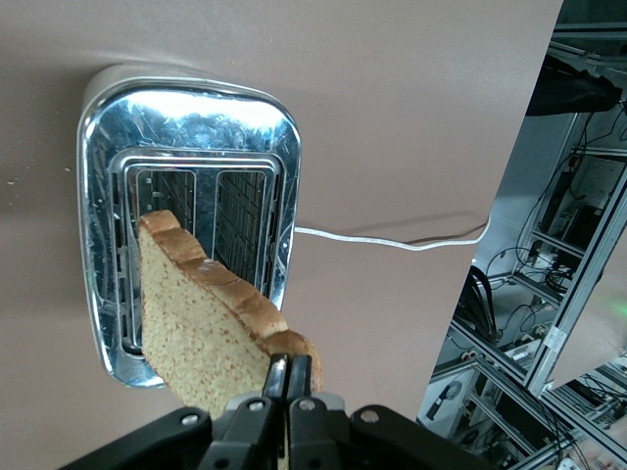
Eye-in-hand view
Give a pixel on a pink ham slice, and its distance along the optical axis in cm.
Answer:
not in view
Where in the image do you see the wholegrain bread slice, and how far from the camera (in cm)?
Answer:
<201, 334>, 18.9 cm
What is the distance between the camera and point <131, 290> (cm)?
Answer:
27.2 cm
